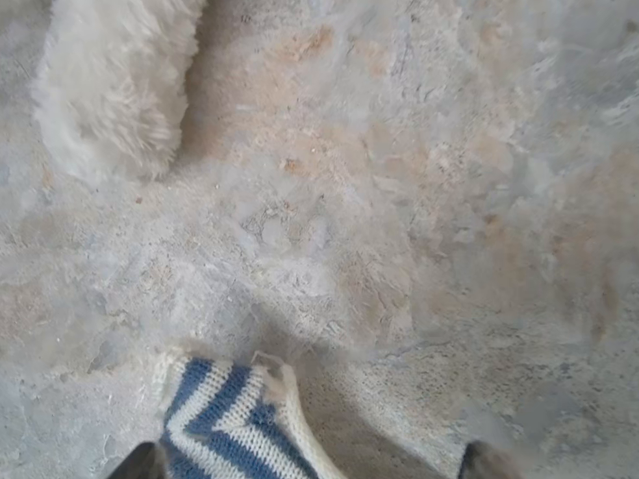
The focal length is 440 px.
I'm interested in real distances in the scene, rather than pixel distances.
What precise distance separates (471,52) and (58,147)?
187mm

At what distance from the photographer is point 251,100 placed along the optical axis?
224mm

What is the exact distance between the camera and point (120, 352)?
0.225 meters

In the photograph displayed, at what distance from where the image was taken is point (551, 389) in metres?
0.175

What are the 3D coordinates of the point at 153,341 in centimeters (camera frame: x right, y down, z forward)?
(-8.4, 4.7, 22.0)

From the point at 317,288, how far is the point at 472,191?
7.9 cm

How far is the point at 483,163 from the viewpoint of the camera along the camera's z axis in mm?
191

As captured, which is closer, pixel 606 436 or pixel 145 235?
pixel 606 436

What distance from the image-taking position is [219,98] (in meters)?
0.229

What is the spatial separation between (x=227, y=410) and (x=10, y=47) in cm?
26.7

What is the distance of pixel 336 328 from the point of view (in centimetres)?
19.8

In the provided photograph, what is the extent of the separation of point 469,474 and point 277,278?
13.1 cm

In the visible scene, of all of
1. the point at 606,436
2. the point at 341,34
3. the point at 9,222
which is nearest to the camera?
the point at 606,436

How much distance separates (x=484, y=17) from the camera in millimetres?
199

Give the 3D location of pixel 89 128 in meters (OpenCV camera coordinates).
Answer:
(-0.098, -0.044, 0.181)

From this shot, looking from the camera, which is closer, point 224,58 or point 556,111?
point 556,111

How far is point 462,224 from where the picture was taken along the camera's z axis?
0.190 metres

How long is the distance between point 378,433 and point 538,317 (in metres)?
0.078

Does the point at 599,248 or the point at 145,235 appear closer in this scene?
the point at 599,248

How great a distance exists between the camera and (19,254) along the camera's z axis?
250 mm

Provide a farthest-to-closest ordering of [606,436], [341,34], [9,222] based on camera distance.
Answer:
1. [9,222]
2. [341,34]
3. [606,436]

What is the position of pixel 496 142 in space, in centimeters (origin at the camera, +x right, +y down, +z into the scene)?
(7.6, -3.9, 19.1)

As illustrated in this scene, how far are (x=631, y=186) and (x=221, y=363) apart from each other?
173mm
